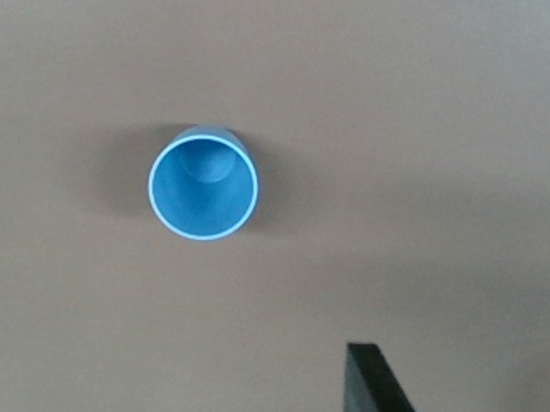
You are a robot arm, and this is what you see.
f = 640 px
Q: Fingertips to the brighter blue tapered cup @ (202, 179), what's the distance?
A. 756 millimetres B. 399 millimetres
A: B
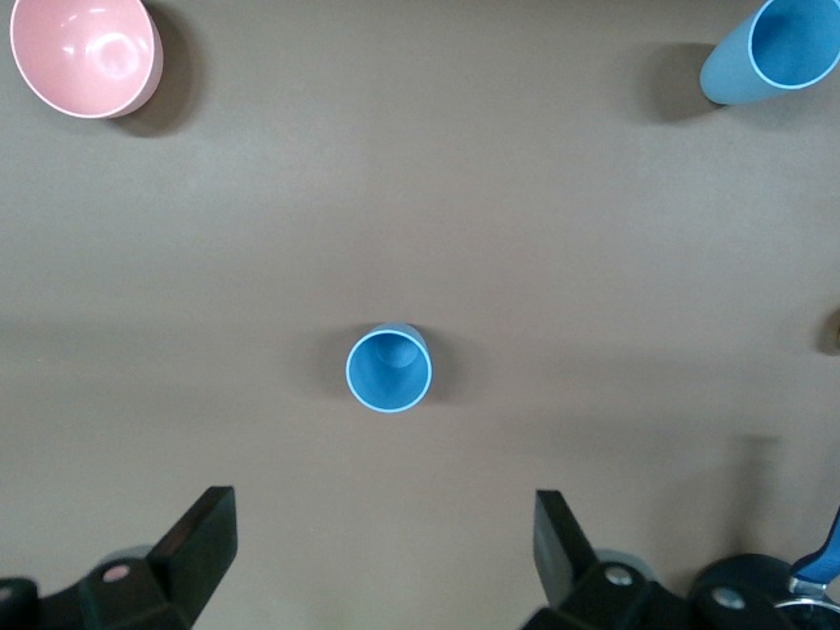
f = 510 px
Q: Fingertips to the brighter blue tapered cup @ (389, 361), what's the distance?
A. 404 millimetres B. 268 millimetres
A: A
